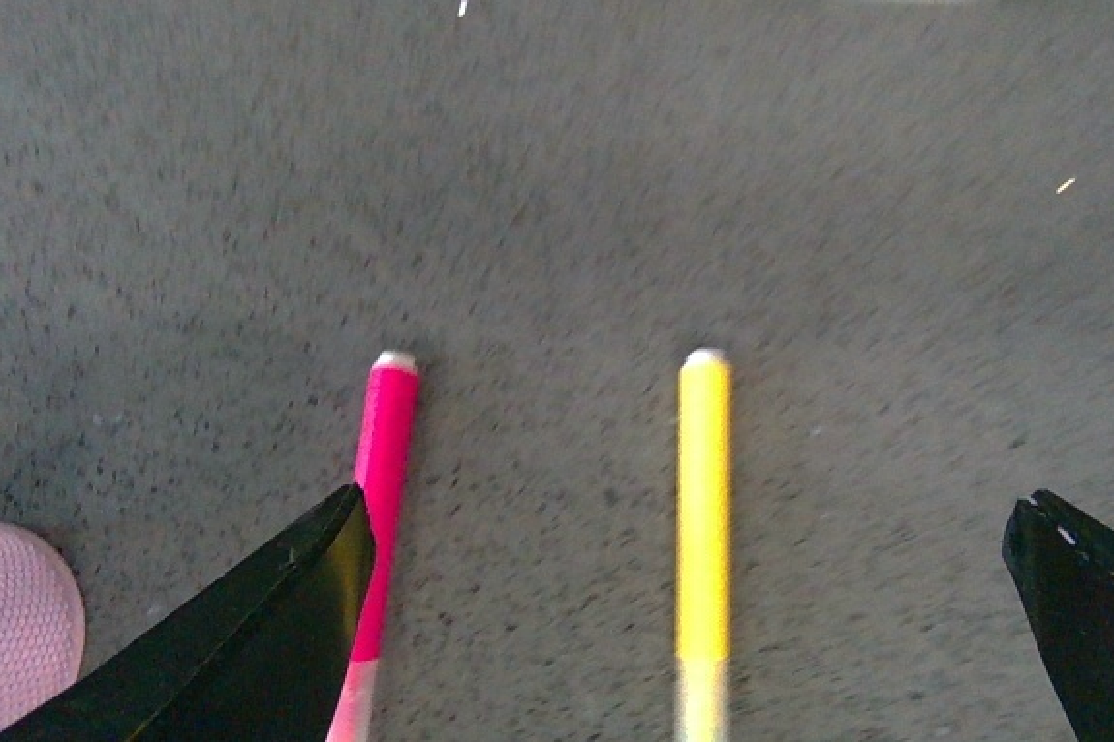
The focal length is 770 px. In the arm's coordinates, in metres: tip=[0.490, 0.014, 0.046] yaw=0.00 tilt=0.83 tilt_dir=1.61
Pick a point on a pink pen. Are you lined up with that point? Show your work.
Pink pen: pixel (394, 376)
Where the gripper would land if it went straight down: (654, 553)
Error right in the image: about -0.087 m
Error up in the image: about 0.055 m
Image right, in the arm's axes = (cos(yaw), sin(yaw)) = (cos(0.00), sin(0.00)) = (1.000, 0.000)
Image up, in the arm's axes = (-sin(yaw), cos(yaw)) = (0.000, 1.000)
Move = error right * image right + error up * image up = -0.087 * (1.000, 0.000) + 0.055 * (0.000, 1.000) = (-0.087, 0.055) m
Target = tip + move = (0.490, 0.014) + (-0.087, 0.055) = (0.403, 0.069) m
Distance to move = sqrt((-0.087)^2 + 0.055^2) = 0.103 m
Lined up (within 0.02 m)? 0.103 >= 0.02, so no
